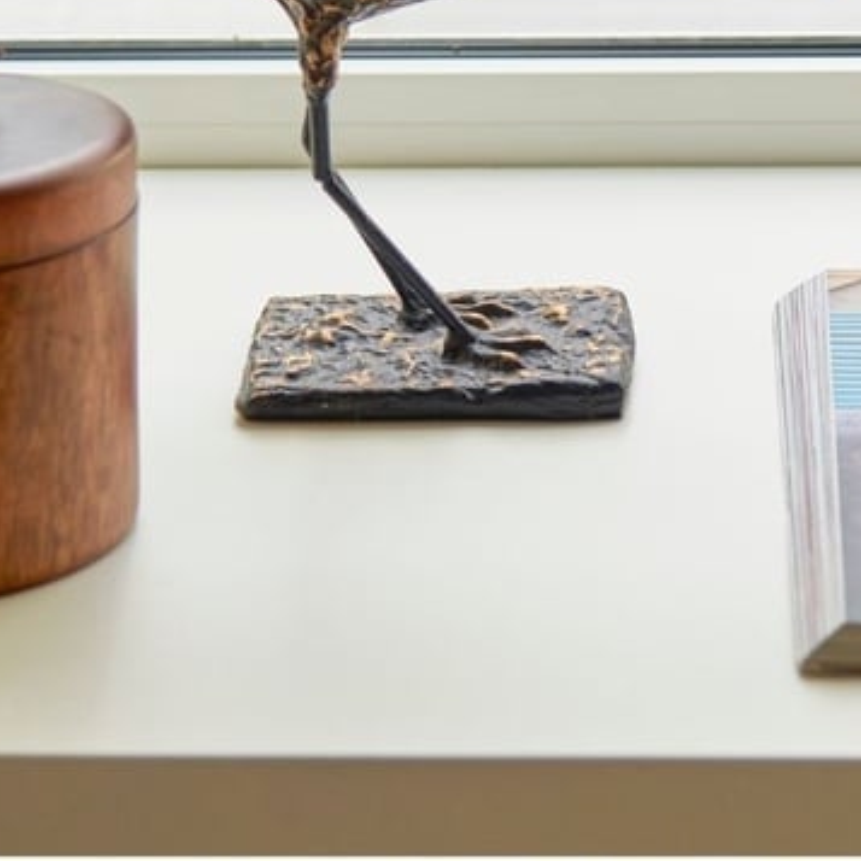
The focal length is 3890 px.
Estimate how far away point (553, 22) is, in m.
1.503
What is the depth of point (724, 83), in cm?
142.5
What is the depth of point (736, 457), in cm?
120.5
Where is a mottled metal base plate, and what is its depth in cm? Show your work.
Location: (416, 370)
Edge pixels: (247, 365), (633, 350)
Span in pixels = √((633 - 247)² + (365 - 350)²) = 386 px
True span ≈ 12.2 cm
Distance = focal length · true span / span in pixels = 3890 · 12.2 / 386 = 122.9 cm
